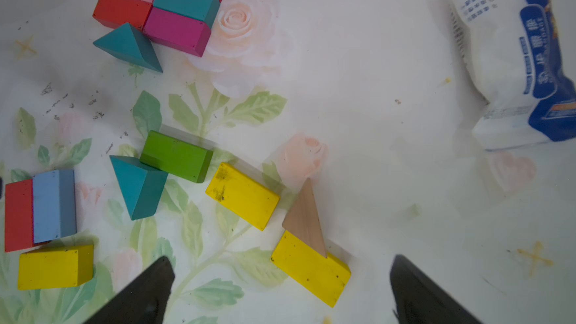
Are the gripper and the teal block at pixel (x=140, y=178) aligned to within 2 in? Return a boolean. false
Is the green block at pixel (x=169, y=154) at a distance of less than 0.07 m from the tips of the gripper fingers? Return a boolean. false
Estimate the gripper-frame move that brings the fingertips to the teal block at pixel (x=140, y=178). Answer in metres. left: 0.120, down: 0.024 and forward: 0.090
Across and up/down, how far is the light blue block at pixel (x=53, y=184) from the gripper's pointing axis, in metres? left: 0.221 and down: 0.043
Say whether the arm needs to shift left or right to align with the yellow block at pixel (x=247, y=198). left
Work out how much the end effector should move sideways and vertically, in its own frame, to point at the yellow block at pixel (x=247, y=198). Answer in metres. left: 0.030 and down: 0.041
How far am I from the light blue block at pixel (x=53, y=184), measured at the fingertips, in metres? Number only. 0.250
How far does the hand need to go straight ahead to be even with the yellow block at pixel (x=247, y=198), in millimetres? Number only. 88
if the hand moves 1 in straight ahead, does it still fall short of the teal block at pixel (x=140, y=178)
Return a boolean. true
